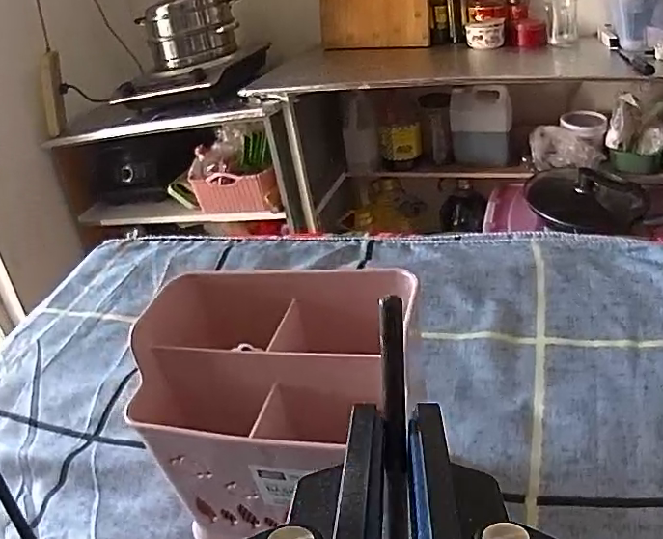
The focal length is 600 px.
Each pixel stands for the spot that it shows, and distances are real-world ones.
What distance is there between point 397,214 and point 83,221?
92.9cm

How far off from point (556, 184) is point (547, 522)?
1157mm

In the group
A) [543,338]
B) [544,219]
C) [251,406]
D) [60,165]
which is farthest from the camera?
[60,165]

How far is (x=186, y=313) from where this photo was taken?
0.347 meters

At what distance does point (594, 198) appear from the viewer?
1252 mm

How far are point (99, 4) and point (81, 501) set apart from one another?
168.4 cm

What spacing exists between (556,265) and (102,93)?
160.5 centimetres

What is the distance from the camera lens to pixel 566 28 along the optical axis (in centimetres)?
130.3

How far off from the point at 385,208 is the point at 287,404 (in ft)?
4.657

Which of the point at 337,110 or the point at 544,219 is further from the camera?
the point at 337,110

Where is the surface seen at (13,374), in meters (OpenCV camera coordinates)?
(-0.322, 0.103, 0.531)

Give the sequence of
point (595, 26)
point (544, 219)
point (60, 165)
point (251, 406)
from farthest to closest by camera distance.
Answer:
point (60, 165) > point (595, 26) > point (544, 219) > point (251, 406)

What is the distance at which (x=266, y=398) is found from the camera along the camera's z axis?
29.9 cm

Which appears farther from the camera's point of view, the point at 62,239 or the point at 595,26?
the point at 62,239

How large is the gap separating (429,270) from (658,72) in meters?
0.818

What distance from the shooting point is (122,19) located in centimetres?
173.8

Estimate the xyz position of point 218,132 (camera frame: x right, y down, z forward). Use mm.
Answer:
(-291, -346, 1473)

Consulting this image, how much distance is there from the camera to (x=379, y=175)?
5.358ft

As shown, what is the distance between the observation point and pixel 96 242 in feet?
5.701

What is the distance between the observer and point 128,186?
1.666 m

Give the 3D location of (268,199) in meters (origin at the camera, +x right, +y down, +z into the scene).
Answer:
(-0.153, -0.169, 1.430)

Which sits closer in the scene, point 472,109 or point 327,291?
point 327,291

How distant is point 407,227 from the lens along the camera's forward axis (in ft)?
5.651
